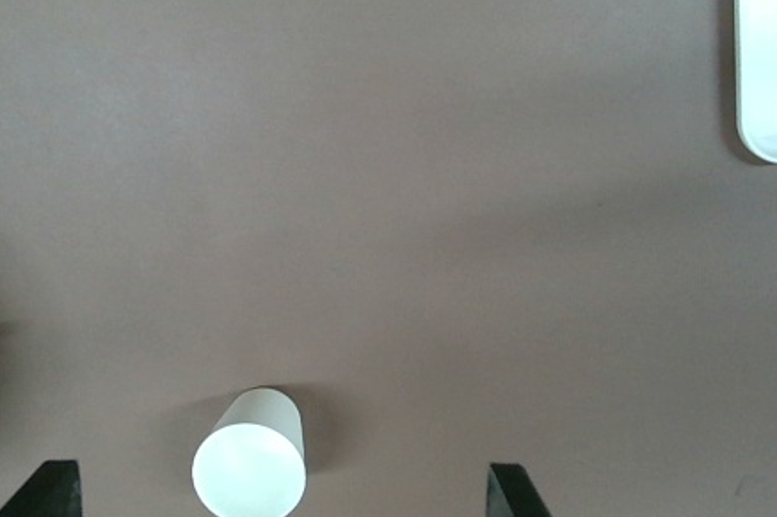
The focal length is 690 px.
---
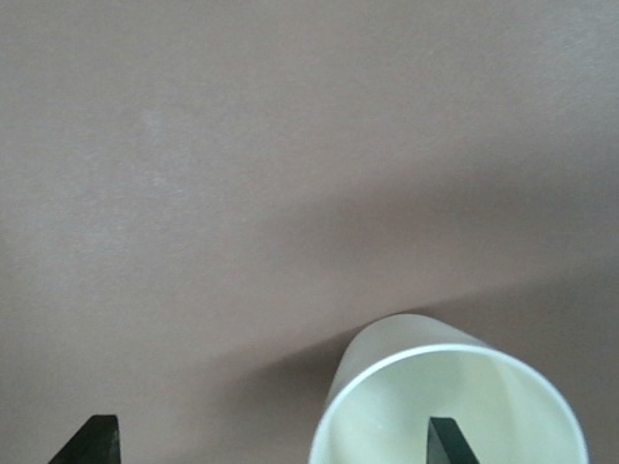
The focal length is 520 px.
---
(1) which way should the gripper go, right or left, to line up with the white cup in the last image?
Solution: right
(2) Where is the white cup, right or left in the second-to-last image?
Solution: left
